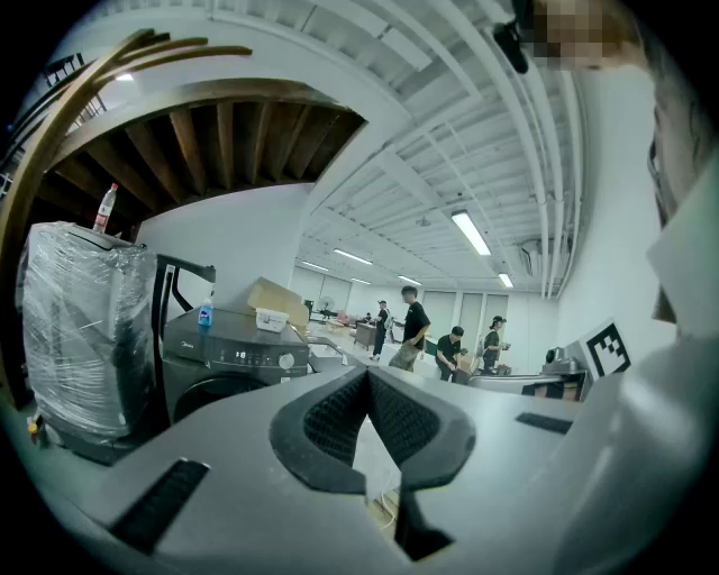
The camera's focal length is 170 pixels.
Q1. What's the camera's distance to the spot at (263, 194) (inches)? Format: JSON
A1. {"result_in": 67.0}

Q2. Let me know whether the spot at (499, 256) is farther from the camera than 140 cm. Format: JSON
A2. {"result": true}

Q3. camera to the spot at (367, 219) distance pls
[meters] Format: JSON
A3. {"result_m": 3.004}

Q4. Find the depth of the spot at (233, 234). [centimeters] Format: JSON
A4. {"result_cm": 156.5}

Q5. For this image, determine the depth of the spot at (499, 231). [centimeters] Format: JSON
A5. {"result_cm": 213.9}

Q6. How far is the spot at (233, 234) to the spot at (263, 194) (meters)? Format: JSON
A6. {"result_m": 0.585}

